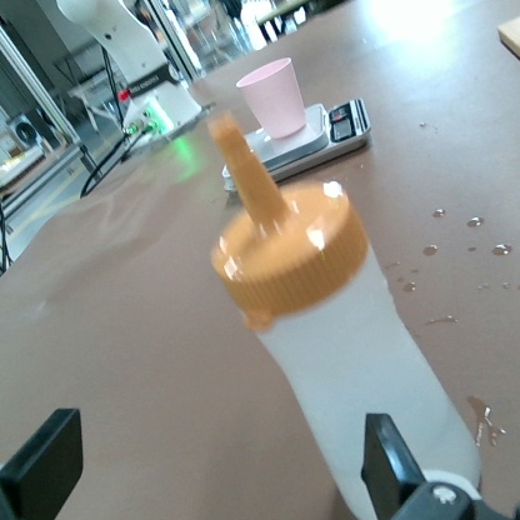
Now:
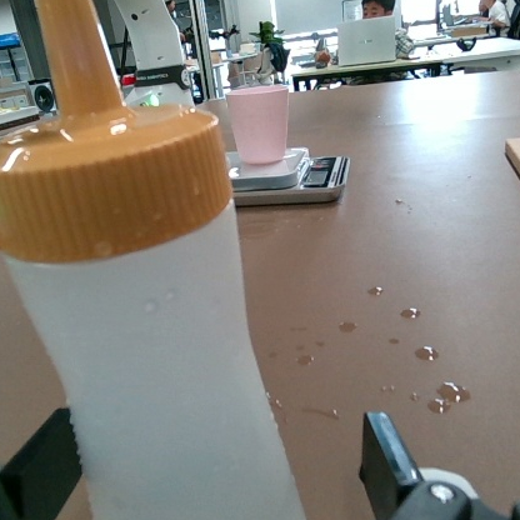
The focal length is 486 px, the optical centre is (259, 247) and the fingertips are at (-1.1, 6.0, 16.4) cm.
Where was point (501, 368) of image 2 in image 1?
out of view
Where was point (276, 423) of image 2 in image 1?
[414, 341]
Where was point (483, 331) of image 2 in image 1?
out of view
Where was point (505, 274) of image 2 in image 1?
out of view
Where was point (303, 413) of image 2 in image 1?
[427, 326]
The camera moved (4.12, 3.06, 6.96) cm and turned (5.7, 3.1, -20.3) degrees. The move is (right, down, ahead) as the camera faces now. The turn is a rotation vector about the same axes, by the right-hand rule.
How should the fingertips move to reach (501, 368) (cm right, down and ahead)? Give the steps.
In image 1: out of view, so can't triangulate
Depth by eye ≈ 25.4 cm
Right of the camera ≈ 12.8 cm
Down from the camera ≈ 6.4 cm
From the fingertips = (right, down, depth) − fingertips = (12.8, 6.4, 25.4) − (-1.1, 6.0, 16.4) = (13.9, 0.4, 9.0) cm
Is that point where the fingertips would close? no
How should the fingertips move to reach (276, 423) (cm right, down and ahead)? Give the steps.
In image 1: (414, 341)
Lens distortion: small
Corrected for the turn = (414, 341) rotated by (-5.7, -3.1, 20.3) degrees = (339, 434)
Disparity in x = 339 − 276 = 63 px
Pixels from centre = 339 − 259 = 80 px
Depth = (focal length × move right − pixels from centre × move ahead) ÷ disparity = (486 × 4.12 − 80 × 6.96) ÷ 63 = (2002.32 − 556.8) ÷ 63 = 1445.52 ÷ 63 = 22.9 cm
Right of the camera = (x − centre x) × depth ÷ focal length = (276 − 259) × 22.9 ÷ 486 = 0.8 cm
Down from the camera = (y − centre y) × depth ÷ focal length = (423 − 247) × 22.9 ÷ 486 = 8.3 cm
From the fingertips = (right, down, depth) − fingertips = (0.8, 8.3, 22.9) − (-1.1, 6.0, 16.4) = (1.9, 2.3, 6.5) cm
Is that point where the fingertips would close? no
